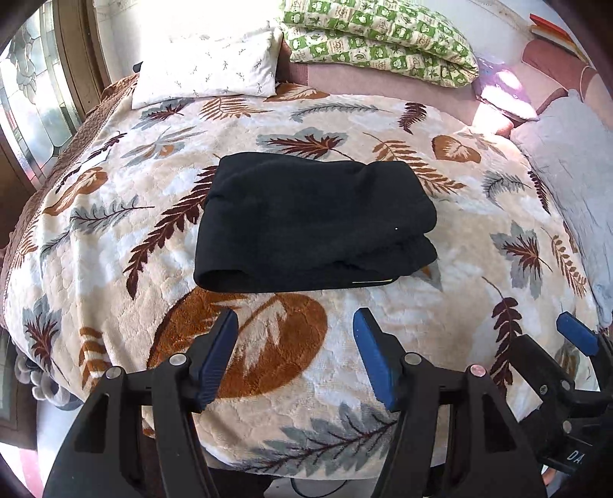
Query: Which would the camera see as farther away: the spot at pixel x=270, y=337 or the spot at pixel x=189, y=172?
Result: the spot at pixel x=189, y=172
Query: Tell me how far into the scene the spot at pixel x=364, y=341 sits, measured from the camera.
Result: 10.0 cm
Query: Between the spot at pixel x=310, y=301 and the spot at pixel x=451, y=141, which is at greater depth?
Result: the spot at pixel x=451, y=141
Query: Depth reading at the spot at pixel x=128, y=157?
Result: 34.0 cm
Query: Could you estimate how far the spot at pixel x=214, y=342 is from the camera?
Result: 8.6 cm
Query: Please give distance of the spot at pixel x=128, y=157 from the spot at pixel x=310, y=301.
Result: 42.1 cm
